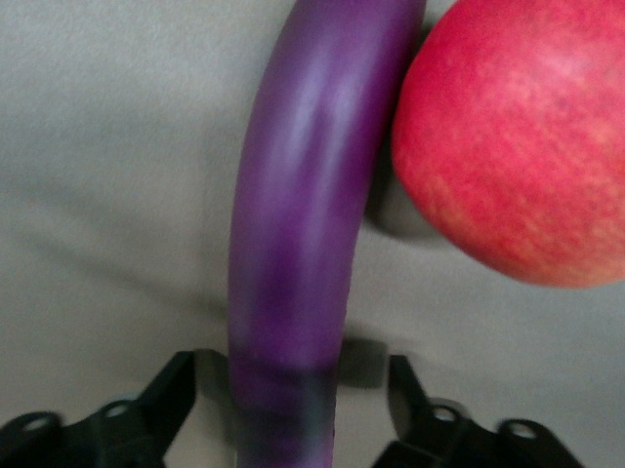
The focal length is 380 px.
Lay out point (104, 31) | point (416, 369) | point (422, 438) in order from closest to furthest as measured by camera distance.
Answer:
1. point (422, 438)
2. point (104, 31)
3. point (416, 369)

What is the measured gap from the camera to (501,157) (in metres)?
0.077

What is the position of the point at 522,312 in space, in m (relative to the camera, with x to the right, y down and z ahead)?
(0.080, 0.029, 0.145)

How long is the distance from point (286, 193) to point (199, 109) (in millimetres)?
57

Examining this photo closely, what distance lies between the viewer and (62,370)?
15.0 cm

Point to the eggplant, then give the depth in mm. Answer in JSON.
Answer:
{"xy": [303, 195], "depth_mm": 95}

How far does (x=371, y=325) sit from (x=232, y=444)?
0.079 metres

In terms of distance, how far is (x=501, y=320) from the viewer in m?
0.146

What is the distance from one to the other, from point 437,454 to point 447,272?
7.0 centimetres

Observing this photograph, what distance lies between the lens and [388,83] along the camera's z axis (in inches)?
3.80

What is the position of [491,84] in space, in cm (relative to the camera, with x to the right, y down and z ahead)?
(3.5, -3.1, 7.6)

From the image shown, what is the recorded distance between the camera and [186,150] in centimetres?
13.1

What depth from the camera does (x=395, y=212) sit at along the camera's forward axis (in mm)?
136

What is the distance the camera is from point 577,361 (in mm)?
150

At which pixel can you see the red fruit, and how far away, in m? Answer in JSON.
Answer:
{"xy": [517, 136], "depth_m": 0.074}

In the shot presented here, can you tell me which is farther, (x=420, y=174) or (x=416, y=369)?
(x=416, y=369)

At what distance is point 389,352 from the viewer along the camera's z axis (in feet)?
0.487

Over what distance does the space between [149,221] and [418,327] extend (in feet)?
0.354

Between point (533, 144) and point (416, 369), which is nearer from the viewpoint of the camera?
point (533, 144)
